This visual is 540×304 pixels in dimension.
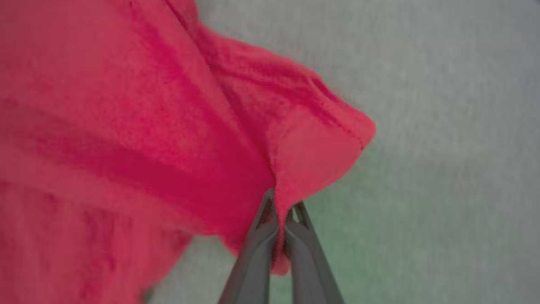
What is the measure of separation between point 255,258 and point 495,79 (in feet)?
0.68

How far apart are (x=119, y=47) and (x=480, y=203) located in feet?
0.82

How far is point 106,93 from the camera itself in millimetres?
123

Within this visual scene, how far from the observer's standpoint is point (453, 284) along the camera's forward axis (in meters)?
0.15

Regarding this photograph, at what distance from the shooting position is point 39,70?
11.7 cm

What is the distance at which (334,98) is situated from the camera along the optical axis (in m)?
0.13

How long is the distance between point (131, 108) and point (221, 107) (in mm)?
49

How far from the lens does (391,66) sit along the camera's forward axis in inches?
5.76

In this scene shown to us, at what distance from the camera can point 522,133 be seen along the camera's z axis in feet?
0.51

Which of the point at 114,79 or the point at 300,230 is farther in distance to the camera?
the point at 114,79

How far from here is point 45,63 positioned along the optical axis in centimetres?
11.8

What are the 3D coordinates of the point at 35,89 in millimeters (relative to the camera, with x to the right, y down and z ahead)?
(-125, -34, 117)

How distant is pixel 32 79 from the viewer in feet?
0.38

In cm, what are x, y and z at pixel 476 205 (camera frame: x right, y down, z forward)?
(14.4, 3.8, 14.9)

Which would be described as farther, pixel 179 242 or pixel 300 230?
pixel 179 242

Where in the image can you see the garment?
(303, 141)

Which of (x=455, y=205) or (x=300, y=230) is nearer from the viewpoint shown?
(x=300, y=230)

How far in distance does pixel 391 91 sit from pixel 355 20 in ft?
0.17
